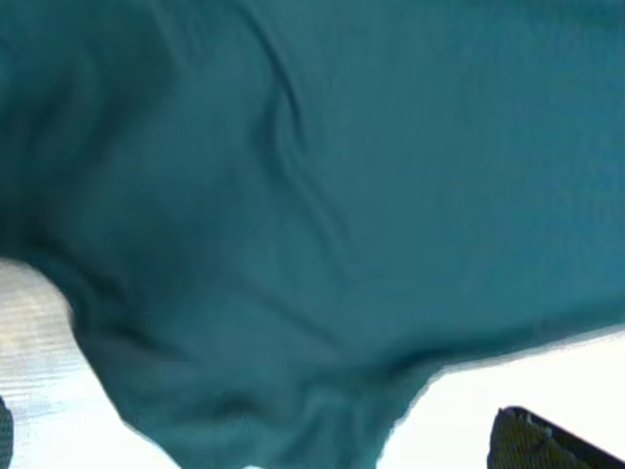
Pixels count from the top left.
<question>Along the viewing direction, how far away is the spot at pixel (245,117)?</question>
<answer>Approximately 28.5 centimetres</answer>
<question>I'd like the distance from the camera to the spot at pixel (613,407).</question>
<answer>Approximately 44.1 centimetres</answer>
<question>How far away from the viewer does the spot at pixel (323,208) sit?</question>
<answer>Approximately 31.4 centimetres</answer>
